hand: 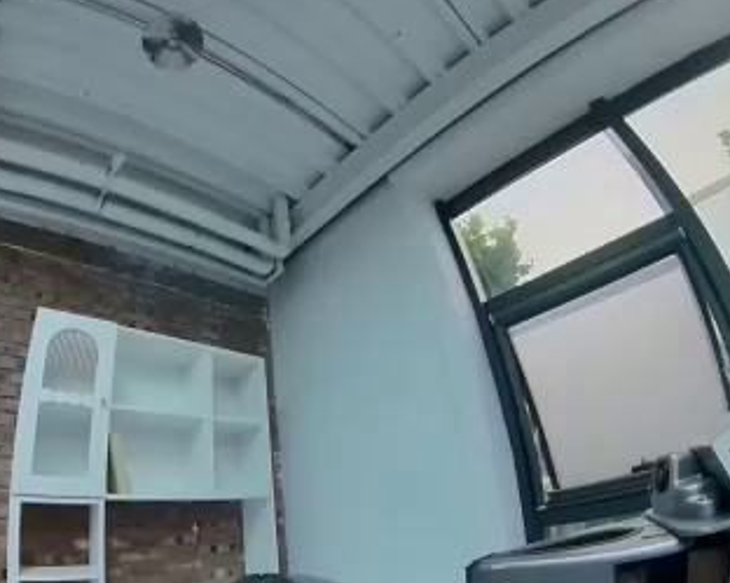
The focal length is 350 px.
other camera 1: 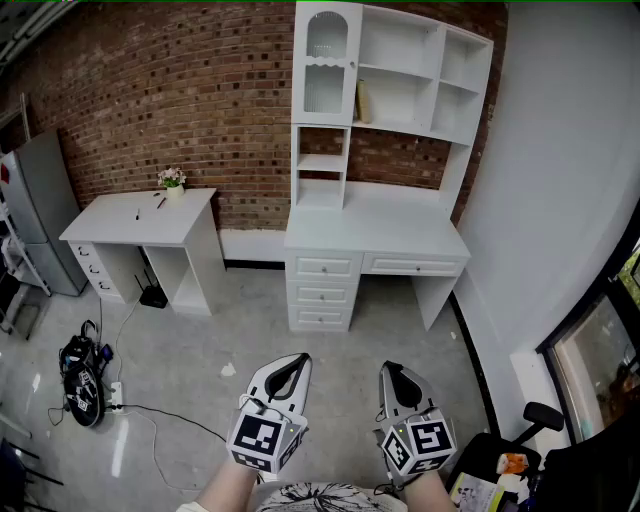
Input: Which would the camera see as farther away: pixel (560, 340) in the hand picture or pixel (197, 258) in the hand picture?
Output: pixel (197, 258) in the hand picture
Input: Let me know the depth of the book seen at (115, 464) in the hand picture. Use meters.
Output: It's roughly 0.89 m from the lens.
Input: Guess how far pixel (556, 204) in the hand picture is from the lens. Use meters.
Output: The camera is 1.71 m from pixel (556, 204) in the hand picture.
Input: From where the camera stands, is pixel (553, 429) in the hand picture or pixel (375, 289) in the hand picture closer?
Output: It's pixel (553, 429) in the hand picture.
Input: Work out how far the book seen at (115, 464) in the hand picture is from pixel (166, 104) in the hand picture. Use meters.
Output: I get 1.63 m.
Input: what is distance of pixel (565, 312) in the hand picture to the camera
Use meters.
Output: 1.53 m.
